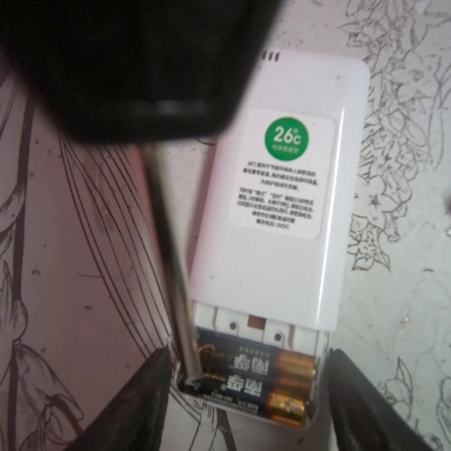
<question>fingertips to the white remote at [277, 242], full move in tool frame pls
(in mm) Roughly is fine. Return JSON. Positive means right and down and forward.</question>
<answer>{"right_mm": 11, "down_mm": -42, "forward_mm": 14}</answer>
